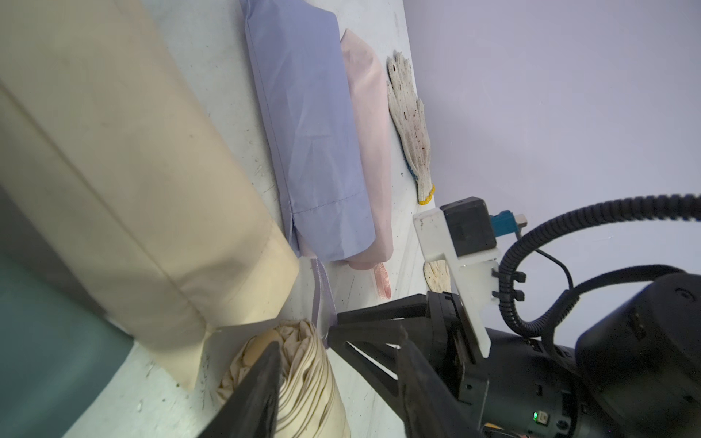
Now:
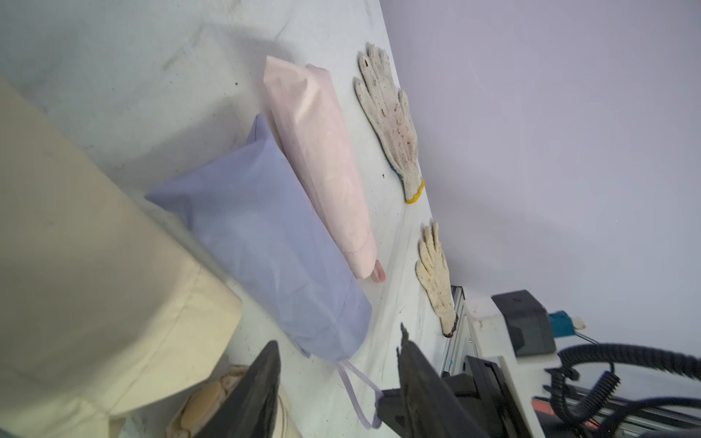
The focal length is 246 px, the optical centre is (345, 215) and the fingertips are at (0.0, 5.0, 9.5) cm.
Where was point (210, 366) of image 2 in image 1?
[278, 306]
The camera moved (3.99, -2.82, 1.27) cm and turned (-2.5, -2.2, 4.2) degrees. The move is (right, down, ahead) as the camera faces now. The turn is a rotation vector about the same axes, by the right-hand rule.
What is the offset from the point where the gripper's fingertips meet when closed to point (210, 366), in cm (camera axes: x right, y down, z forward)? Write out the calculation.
In image 1: (278, 306)
Lens distortion: small
With the camera's turn undone = (278, 306) rotated by (2.5, 2.2, -4.2) degrees = (295, 297)
Disparity in x = 295 - 210 = 85 px
Pixels from centre = 295 - 345 = -50 px
Depth = (focal length * move right - pixels from centre * move ahead) / disparity = (246 * 3.99 - (-50) * 1.27) / 85 = (981.54 - (-63.5)) / 85 = 1045.04 / 85 = 12.3 cm
Right of the camera ≈ -6.7 cm
Down from the camera ≈ 7.0 cm
From the fingertips = (right, down, depth) - fingertips = (-6.7, 7.0, 12.3) - (0.0, 5.0, 9.5) = (-6.7, 2.0, 2.8) cm
Is that point where the fingertips would close? no
